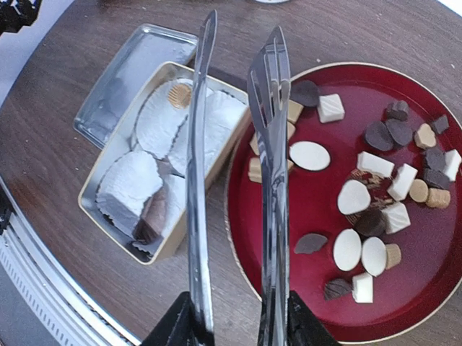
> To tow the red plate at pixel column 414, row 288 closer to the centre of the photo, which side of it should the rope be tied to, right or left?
left
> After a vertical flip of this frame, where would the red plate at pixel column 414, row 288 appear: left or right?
right
